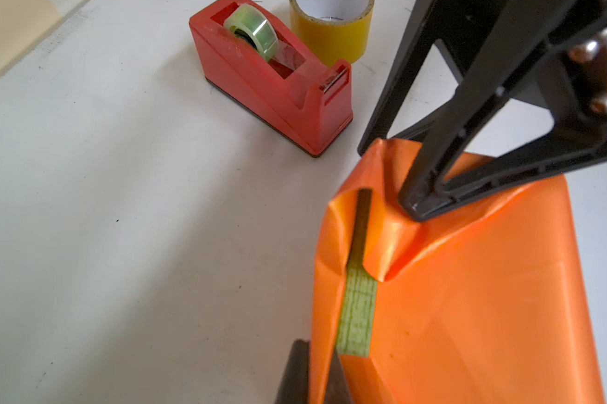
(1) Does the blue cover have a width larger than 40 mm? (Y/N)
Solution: Not found.
